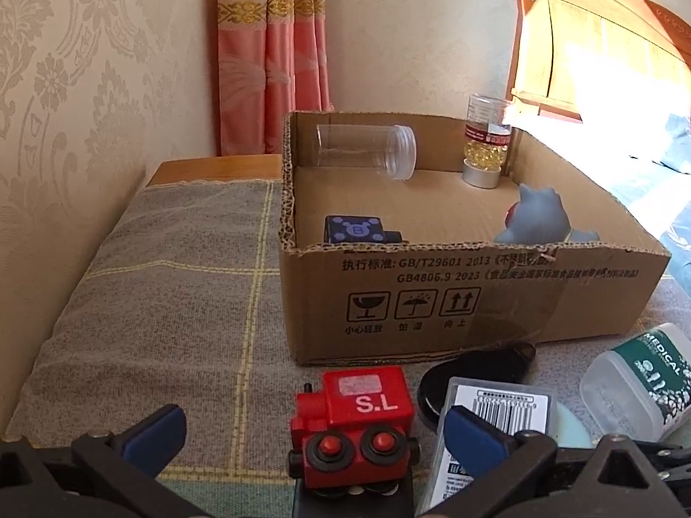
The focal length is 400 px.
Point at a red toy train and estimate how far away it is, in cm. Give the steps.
Location: (353, 426)
Edges: (290, 433), (410, 428)
Span in the image = sqrt((410 - 290)**2 + (433 - 428)**2) = 120 px
Actual span ~ 4.9 cm
Distance = focal length * actual span / span in the image = 400 * 4.9 / 120 = 16.3 cm
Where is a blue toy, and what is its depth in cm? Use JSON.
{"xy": [356, 228], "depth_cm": 24.3}
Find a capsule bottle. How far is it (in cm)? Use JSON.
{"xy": [486, 147], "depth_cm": 34.0}
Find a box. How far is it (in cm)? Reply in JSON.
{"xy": [429, 296], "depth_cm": 19.0}
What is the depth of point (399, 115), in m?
0.357
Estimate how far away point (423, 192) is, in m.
0.350
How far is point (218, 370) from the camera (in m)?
0.213
